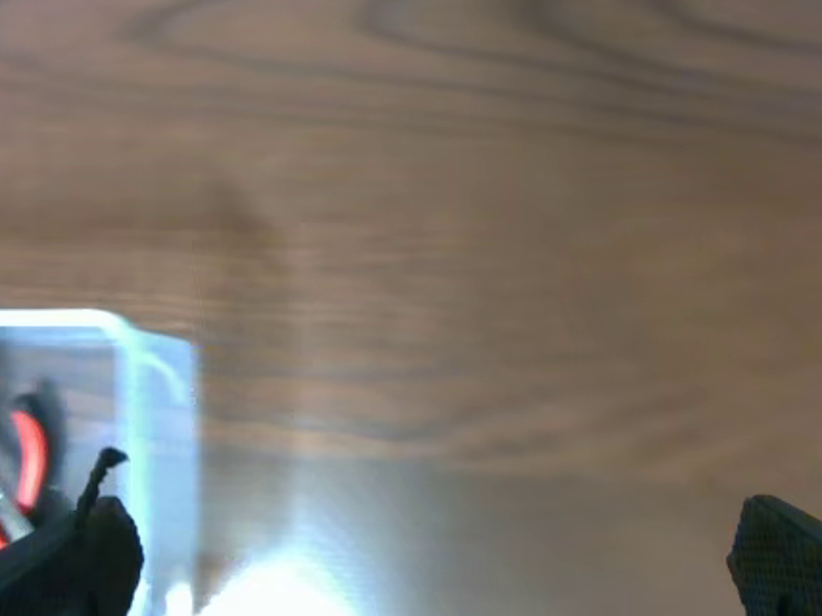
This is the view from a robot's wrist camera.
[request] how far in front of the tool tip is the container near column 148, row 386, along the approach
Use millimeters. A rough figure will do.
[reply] 232 millimeters
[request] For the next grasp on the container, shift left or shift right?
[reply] left
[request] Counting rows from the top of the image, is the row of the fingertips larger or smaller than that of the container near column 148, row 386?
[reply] larger
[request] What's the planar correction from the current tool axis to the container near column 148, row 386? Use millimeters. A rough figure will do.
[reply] 161 millimeters left, 110 millimeters down
